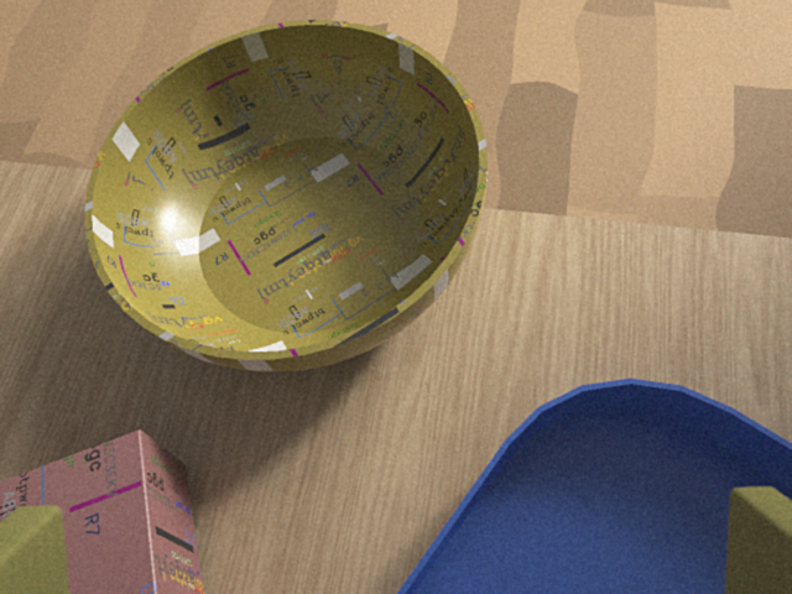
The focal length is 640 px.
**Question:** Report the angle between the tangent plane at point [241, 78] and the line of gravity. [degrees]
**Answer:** About 19 degrees

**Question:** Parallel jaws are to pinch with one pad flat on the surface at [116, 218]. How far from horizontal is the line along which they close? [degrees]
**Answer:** About 13 degrees

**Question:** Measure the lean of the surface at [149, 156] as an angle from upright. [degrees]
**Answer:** About 21 degrees

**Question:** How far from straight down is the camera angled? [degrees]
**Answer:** About 26 degrees

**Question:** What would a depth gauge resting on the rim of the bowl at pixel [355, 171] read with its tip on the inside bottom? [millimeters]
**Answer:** About 48 millimetres

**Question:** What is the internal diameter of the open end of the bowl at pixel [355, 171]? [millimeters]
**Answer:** About 163 millimetres

